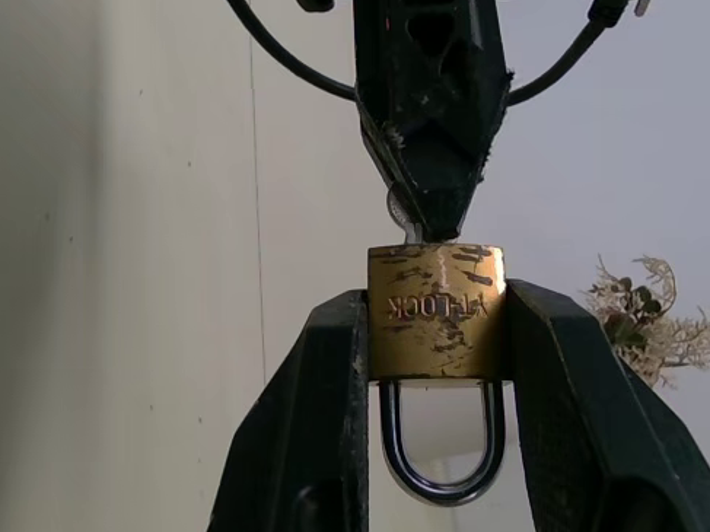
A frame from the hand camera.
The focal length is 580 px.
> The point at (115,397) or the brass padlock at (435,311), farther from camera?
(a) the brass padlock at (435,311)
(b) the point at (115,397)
b
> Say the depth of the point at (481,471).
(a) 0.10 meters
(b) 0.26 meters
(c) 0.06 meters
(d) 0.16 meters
a
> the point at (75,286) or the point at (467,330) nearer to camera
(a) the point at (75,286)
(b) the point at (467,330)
b
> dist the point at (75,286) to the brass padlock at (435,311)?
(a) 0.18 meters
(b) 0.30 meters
a
